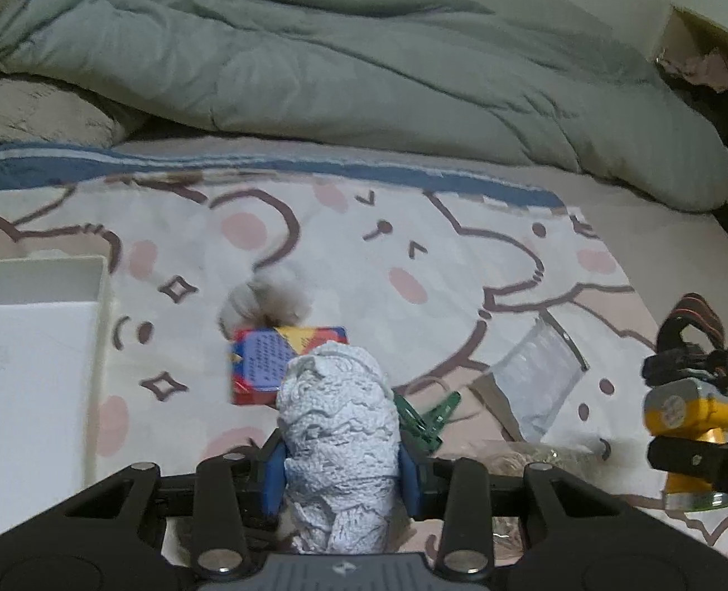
Which is the far one, the cartoon-printed blanket near (456,248) or the rumpled grey-green duvet near (343,63)? Answer: rumpled grey-green duvet
What's the straight distance from the cartoon-printed blanket near (456,248) over to the rumpled grey-green duvet near (343,63) in cm? Number only. Answer: 38.1
Along the camera's optical axis, how much farther is the spot at pixel (386,333) than the spot at pixel (197,374) in cm? Number only. Answer: 6.7
Give me the depth of the spot at pixel (613,408). (in cm) Number only. Answer: 36.0
Any idea how far the spot at pixel (35,177) is from the spot at pixel (325,540) in cm? Number only. Answer: 53.6
Tell me how far into the scene the spot at pixel (254,390) sits, measured from the camera. (in cm) Number only. Answer: 28.4
Would you say the spot at pixel (325,540) or the spot at pixel (35,177) is farther from the camera? Answer: spot at pixel (35,177)
